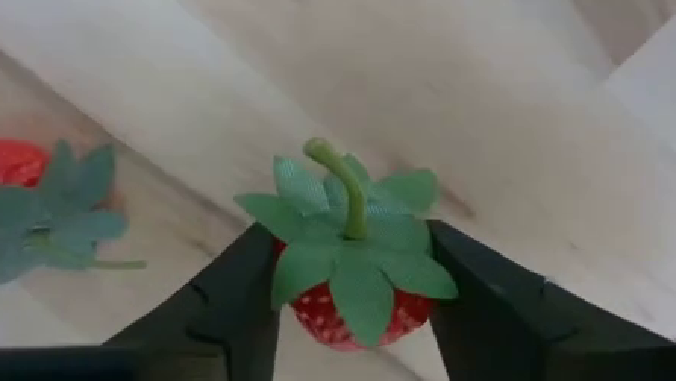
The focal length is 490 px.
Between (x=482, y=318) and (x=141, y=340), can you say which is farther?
(x=482, y=318)

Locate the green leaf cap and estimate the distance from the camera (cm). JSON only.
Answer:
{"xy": [355, 249], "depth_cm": 9.5}

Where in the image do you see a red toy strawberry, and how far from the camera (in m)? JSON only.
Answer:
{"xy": [349, 283], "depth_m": 0.091}

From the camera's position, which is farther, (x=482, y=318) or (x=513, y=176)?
(x=513, y=176)

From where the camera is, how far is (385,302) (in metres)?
0.091

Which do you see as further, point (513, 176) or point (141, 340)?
point (513, 176)

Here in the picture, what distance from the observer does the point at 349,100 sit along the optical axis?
0.351 feet

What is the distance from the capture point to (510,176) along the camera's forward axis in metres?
0.109

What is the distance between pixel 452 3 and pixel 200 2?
53mm

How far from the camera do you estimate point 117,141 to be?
0.378 ft

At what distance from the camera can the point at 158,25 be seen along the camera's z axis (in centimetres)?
10.6

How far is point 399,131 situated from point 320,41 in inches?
1.01

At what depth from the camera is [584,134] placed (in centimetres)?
10.5

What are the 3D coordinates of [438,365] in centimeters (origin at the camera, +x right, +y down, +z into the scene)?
(2.4, 4.3, 12.5)

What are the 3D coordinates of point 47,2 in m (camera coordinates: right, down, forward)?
(-0.066, -0.043, 0.106)

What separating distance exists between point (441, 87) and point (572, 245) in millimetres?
46

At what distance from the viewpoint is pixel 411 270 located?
94 millimetres

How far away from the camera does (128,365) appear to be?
35 millimetres

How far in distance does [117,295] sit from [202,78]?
0.062 m
